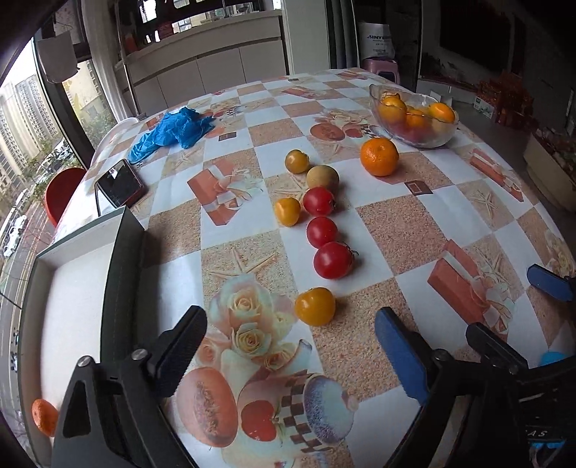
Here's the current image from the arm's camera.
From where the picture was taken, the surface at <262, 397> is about 10.5 centimetres away.
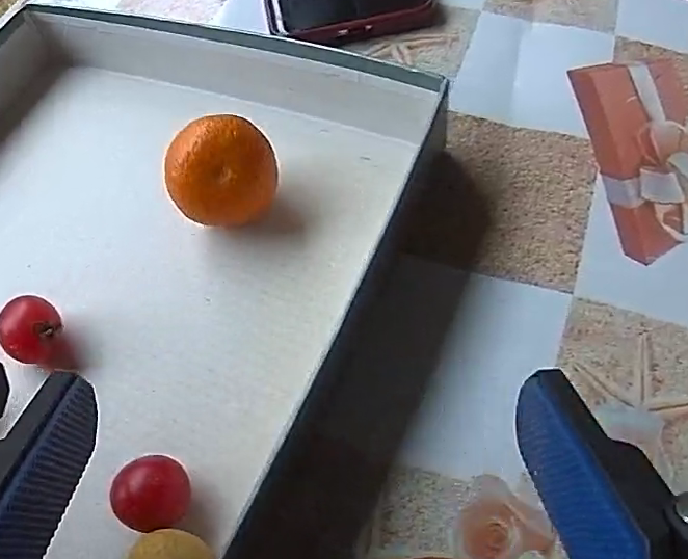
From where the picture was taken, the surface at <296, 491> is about 17.9 centimetres away.
